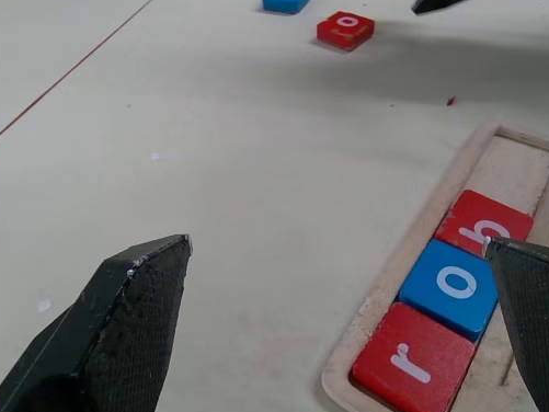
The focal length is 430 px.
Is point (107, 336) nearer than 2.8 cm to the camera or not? no
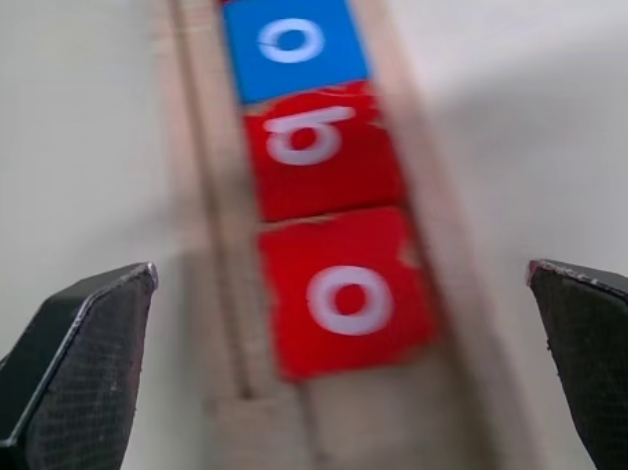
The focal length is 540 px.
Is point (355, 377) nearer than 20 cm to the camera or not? yes
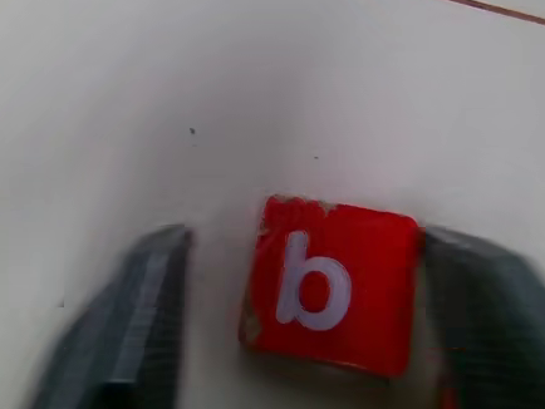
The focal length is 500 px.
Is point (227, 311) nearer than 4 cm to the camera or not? no
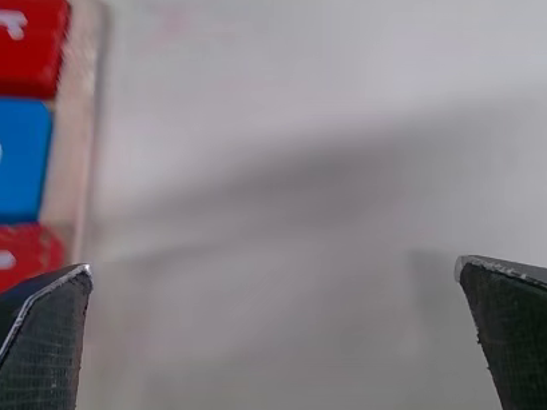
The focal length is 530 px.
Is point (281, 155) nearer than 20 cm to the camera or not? yes
